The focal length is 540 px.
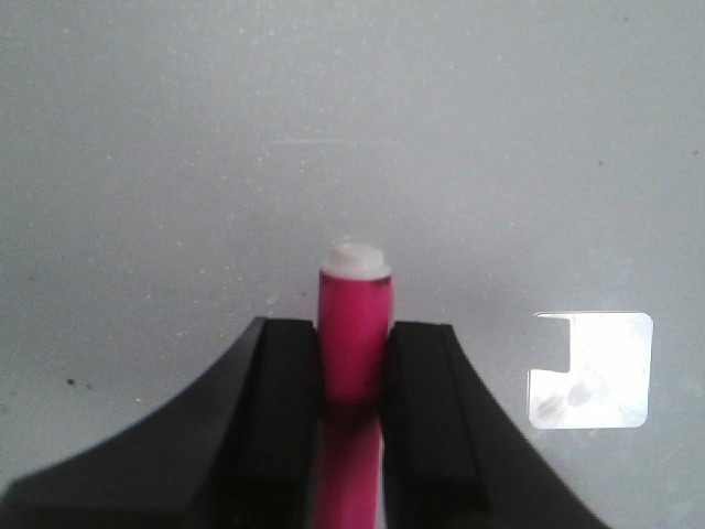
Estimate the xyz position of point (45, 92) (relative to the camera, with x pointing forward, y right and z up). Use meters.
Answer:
(0.122, -0.069, 0.033)

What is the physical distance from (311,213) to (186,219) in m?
0.029

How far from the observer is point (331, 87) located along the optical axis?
12.2 cm

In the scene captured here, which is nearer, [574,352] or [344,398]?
[344,398]

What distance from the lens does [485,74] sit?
12.1 centimetres

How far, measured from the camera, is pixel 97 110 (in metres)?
0.122

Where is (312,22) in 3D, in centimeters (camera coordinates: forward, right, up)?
(12.0, -0.9, 4.8)

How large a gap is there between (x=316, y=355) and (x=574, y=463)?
74mm

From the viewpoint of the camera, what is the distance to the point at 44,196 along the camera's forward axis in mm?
125

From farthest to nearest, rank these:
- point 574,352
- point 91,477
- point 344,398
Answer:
point 574,352 > point 344,398 > point 91,477

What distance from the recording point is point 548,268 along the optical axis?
0.126 meters

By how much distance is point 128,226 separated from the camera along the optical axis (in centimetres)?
12.5

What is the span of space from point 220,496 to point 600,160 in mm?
104

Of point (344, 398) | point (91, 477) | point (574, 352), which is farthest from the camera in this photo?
point (574, 352)

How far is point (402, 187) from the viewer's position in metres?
0.124

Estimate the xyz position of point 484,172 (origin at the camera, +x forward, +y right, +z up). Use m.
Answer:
(0.124, 0.030, 0.015)

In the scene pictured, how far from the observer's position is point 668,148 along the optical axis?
12.3 centimetres

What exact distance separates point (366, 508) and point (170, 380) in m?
0.054

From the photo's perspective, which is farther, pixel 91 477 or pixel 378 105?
pixel 378 105

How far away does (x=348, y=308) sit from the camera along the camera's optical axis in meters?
0.104

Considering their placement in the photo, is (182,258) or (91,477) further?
(182,258)

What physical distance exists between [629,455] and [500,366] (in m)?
0.039

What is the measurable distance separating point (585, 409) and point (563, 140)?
2.52 inches
